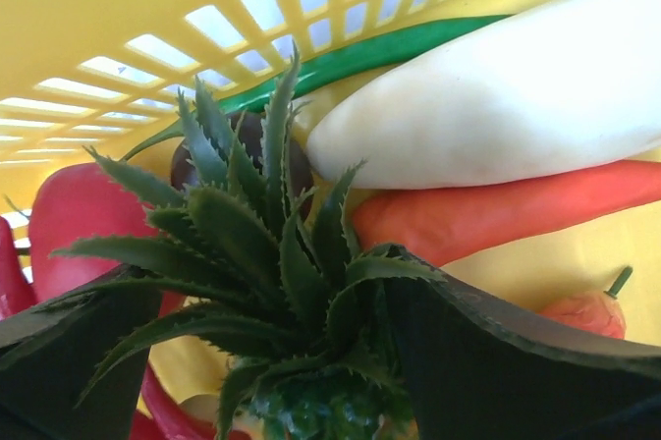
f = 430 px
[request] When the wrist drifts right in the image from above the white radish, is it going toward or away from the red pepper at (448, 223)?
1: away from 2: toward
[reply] 1: away from
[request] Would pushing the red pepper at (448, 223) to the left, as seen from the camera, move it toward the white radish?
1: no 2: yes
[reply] 1: no
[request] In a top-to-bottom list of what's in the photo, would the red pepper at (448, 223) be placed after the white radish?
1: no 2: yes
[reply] 2: yes
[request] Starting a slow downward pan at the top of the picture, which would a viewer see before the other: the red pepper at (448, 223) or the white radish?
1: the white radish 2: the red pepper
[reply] 1: the white radish
